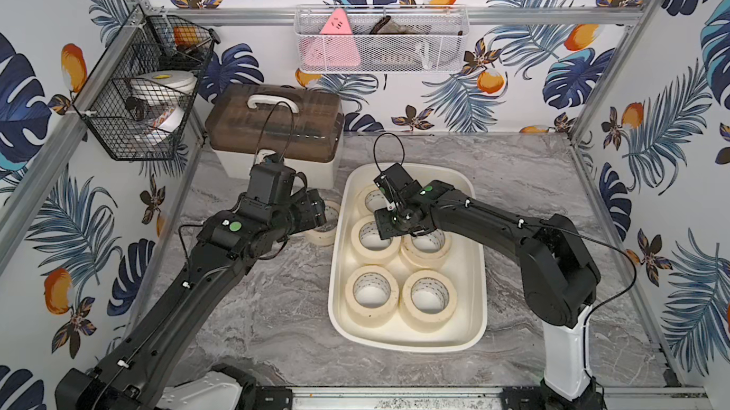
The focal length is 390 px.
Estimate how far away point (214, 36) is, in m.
0.944
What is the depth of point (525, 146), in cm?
120.6
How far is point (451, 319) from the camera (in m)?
0.830
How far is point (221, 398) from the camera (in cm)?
60.4
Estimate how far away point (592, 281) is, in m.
0.544
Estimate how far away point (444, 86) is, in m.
1.135
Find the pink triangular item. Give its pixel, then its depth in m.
(335, 48), 0.886 m
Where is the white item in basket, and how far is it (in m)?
(167, 93), 0.819 m
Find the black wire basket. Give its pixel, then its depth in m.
(139, 106), 0.958 m
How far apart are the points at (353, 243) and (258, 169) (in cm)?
39.8
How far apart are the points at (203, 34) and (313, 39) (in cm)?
27.2
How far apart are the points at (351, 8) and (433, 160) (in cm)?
48.0
